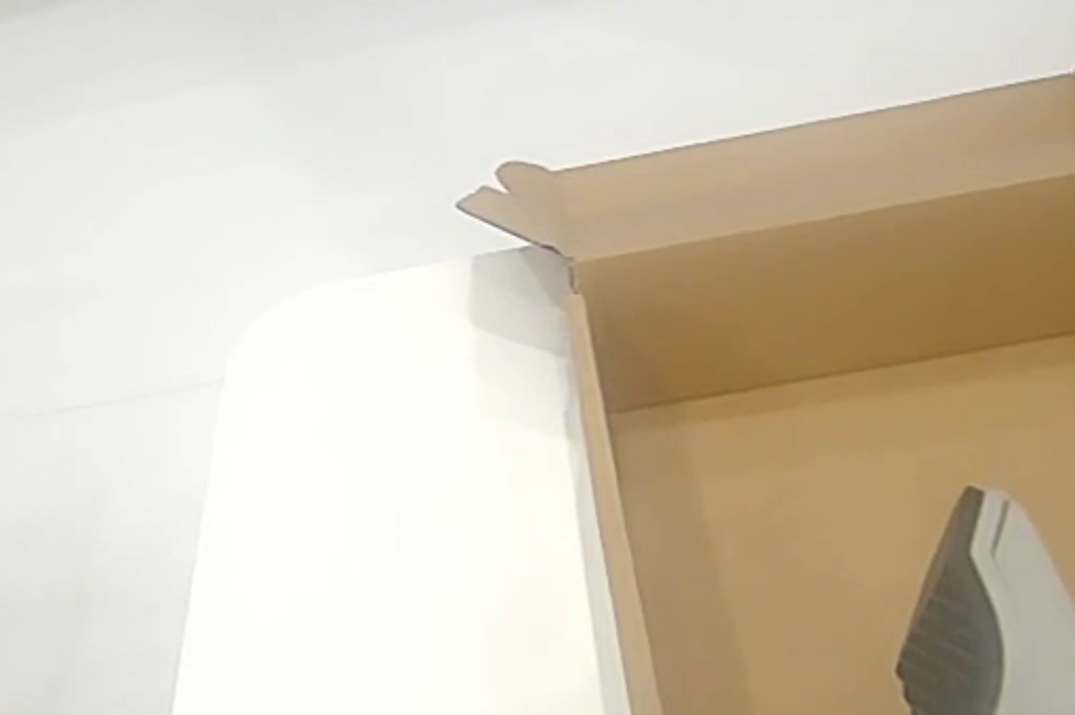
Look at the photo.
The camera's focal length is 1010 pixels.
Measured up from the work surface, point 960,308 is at 2.2 centimeters.
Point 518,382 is 0.0 centimeters above the work surface.
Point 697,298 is 4.8 centimeters above the work surface.
